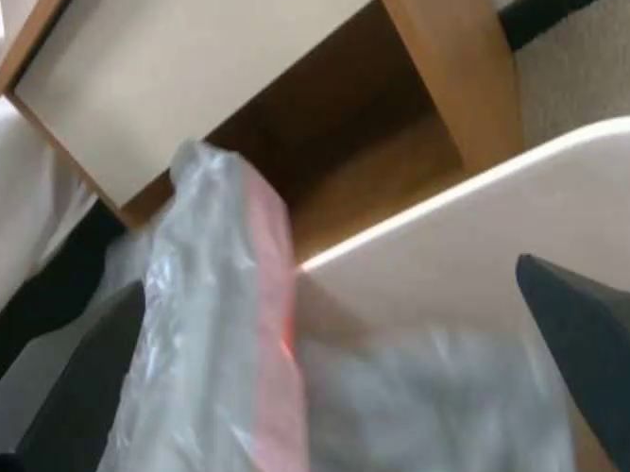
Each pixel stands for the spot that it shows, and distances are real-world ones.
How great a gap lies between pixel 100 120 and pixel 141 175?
6.0 centimetres

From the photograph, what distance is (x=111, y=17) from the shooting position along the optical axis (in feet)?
1.276

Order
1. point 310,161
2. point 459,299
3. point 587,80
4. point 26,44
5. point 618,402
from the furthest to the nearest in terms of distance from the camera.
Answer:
point 310,161 → point 587,80 → point 26,44 → point 459,299 → point 618,402

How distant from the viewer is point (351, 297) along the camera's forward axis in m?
0.228

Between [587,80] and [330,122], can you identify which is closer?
[587,80]

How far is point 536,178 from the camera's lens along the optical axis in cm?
16.7

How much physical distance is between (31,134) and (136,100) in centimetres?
19.5

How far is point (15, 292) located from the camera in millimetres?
488

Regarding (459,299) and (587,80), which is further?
(587,80)

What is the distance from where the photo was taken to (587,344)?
9.6 cm

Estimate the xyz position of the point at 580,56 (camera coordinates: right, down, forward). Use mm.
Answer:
(333, -170, 588)

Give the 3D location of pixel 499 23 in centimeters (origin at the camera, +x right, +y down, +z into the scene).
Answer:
(25.5, -22.2, 64.7)

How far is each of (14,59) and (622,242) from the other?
47.5 centimetres

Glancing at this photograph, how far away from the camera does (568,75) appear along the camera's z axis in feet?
1.927

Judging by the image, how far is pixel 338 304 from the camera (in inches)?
9.18

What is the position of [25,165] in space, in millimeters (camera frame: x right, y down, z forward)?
(-342, -62, 525)

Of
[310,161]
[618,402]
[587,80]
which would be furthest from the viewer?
[310,161]

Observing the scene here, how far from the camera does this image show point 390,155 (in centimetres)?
62.1

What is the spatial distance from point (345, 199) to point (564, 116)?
0.278 m

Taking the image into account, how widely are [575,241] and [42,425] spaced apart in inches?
6.99

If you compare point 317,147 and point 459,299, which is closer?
point 459,299

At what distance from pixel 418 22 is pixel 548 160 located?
0.221 meters

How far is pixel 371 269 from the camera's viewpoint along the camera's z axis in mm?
214
